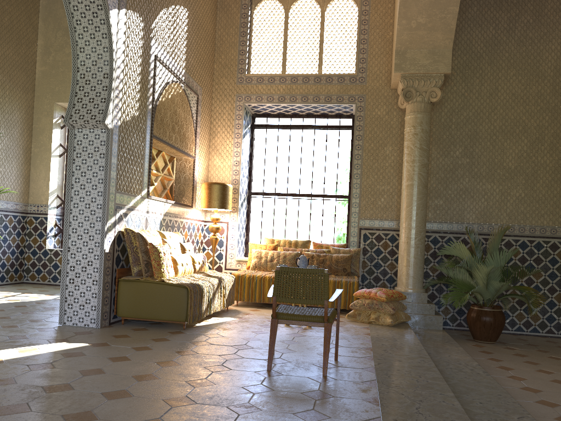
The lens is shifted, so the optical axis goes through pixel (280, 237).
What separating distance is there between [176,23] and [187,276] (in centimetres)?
525

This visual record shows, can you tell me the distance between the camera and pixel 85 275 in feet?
24.9

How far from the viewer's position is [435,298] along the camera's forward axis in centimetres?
1154

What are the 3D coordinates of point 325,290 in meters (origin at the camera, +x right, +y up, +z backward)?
(0.52, -0.61, -5.56)

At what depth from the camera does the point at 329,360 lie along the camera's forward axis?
20.4 feet

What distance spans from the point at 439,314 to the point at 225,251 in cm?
535

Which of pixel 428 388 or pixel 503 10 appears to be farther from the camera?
pixel 503 10

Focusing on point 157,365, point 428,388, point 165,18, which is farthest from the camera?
point 165,18

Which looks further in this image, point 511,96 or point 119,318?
point 511,96

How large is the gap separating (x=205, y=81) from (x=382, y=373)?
8.80m

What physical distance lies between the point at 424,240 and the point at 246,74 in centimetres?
607

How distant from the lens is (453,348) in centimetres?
833

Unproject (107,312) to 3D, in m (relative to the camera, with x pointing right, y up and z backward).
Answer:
(-2.77, -1.20, -7.78)

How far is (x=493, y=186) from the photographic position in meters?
11.4

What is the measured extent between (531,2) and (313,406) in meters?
11.3

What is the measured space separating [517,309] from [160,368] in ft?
29.5

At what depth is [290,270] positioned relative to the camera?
18.4 ft

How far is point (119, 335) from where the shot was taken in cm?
708

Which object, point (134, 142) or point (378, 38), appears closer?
point (134, 142)

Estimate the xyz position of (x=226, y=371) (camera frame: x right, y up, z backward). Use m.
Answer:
(-0.61, -1.51, -5.44)

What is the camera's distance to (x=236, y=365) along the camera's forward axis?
5.72 m

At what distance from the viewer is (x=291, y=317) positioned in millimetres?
5770

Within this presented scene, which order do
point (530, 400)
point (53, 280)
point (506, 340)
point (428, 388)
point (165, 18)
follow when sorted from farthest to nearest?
point (53, 280) → point (506, 340) → point (165, 18) → point (530, 400) → point (428, 388)
